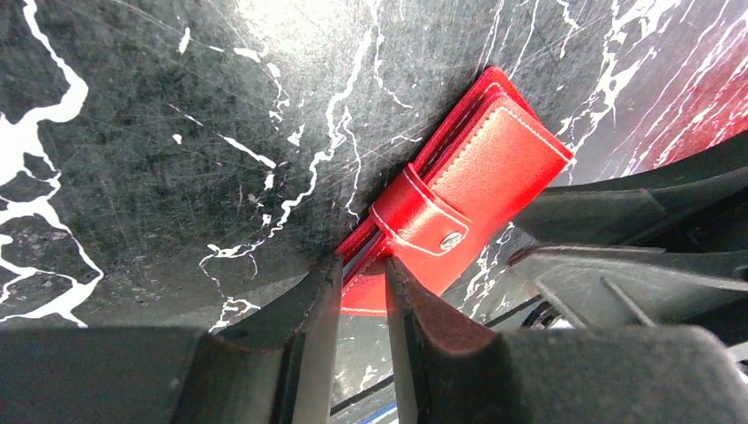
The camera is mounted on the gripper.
In the pointing direction, the distance still to close between the jaws and the wallet seen at <491, 158> is 1.7 cm.
With the gripper as reference, the wallet seen at <491, 158> sits to the right.
